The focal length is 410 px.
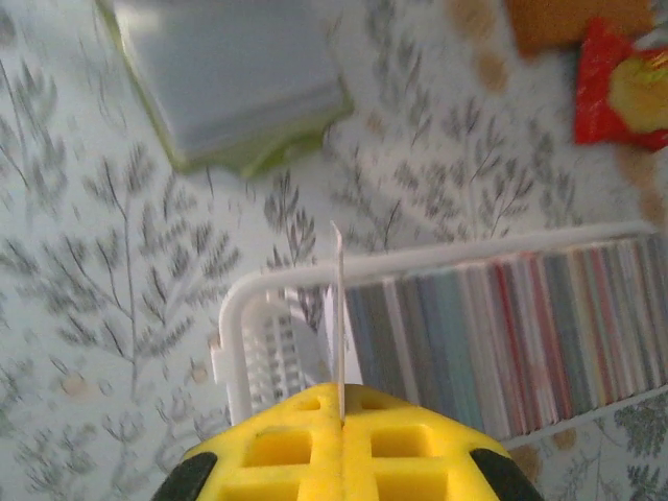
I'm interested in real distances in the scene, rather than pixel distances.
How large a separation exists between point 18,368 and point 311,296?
0.136 m

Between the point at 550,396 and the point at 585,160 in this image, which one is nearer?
the point at 550,396

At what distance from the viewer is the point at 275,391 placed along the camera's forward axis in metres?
0.211

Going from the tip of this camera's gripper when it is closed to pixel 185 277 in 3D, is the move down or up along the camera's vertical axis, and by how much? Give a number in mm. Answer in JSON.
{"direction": "up", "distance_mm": 22}

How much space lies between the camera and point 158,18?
194 millimetres

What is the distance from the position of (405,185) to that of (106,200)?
0.160 metres

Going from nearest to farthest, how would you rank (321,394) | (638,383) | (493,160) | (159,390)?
1. (321,394)
2. (159,390)
3. (638,383)
4. (493,160)

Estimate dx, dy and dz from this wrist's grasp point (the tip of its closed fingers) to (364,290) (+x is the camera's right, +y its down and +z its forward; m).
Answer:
(0.010, -0.019, 0.078)

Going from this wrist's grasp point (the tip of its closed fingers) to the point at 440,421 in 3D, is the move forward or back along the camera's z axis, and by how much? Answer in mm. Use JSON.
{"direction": "back", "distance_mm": 22}

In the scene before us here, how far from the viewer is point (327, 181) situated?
22.9 centimetres

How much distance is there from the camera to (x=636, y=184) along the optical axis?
309 mm

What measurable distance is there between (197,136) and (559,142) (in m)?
0.244

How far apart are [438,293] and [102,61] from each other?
195 millimetres

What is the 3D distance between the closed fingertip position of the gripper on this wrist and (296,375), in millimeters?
126

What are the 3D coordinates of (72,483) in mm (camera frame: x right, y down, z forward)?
(-118, 104, 180)

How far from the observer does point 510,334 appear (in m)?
0.193

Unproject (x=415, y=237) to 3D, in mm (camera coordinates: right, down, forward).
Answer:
(47, -8, 245)

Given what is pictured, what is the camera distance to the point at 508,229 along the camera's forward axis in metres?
0.268

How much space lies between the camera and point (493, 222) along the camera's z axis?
264 millimetres

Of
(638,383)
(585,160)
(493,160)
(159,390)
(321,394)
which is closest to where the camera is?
(321,394)

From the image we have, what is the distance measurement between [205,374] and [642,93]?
0.341 m

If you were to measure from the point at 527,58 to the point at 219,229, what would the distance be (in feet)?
0.793

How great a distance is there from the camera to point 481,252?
257 mm

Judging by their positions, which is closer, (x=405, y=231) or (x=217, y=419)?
(x=217, y=419)

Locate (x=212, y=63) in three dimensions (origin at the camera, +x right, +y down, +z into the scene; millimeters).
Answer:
(-62, -93, 201)

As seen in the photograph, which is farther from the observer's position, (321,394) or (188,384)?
(188,384)

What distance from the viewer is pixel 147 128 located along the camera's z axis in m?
0.201
